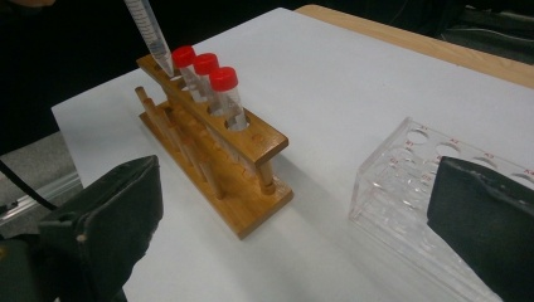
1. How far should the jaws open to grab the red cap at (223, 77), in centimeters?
1.9 centimetres
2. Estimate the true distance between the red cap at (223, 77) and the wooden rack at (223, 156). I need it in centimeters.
12.4 centimetres
